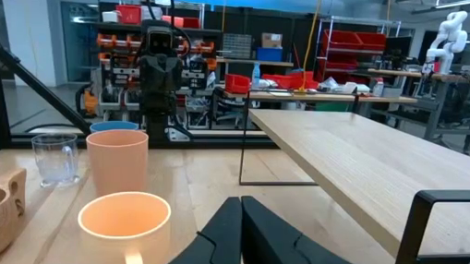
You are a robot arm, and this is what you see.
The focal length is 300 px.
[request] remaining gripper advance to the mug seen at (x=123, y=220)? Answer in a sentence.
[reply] Looking down the gripper's axis, the fingertips are behind the mug seen at (x=123, y=220) by 18.1 centimeters.
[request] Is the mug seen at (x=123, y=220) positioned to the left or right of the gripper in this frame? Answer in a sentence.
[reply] Relative to my fingers, the mug seen at (x=123, y=220) is on my left.
